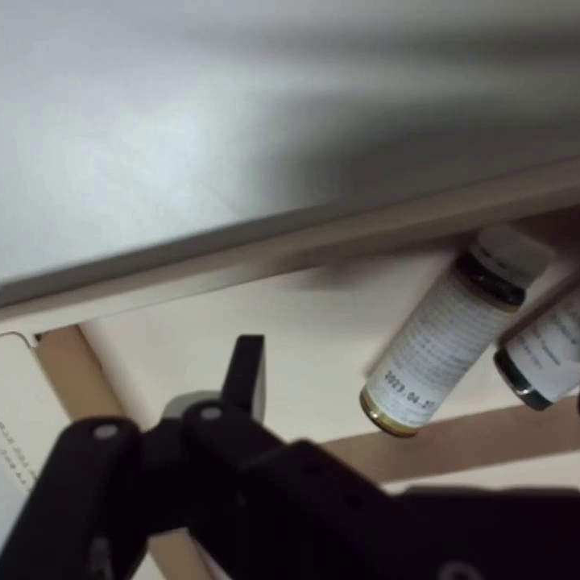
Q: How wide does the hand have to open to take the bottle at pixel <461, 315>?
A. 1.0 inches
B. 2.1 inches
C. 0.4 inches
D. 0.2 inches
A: A.
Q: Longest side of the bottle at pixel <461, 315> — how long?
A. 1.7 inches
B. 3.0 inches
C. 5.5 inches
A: B.
